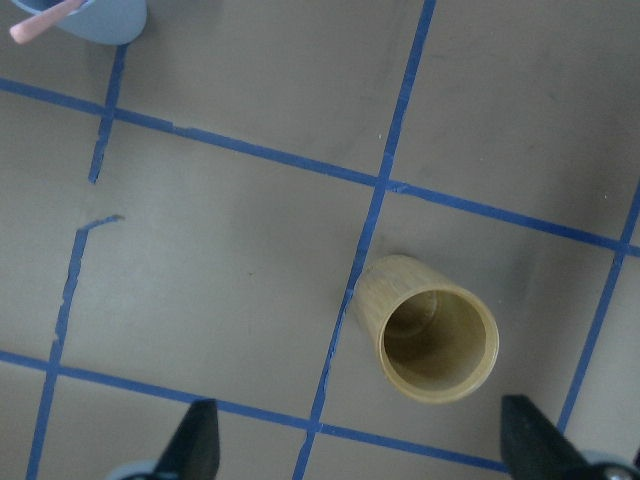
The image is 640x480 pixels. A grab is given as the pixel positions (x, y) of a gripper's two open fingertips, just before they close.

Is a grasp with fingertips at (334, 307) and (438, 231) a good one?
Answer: No

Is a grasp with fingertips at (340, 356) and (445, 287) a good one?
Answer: No

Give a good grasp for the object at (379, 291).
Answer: [[360, 331], [435, 267]]

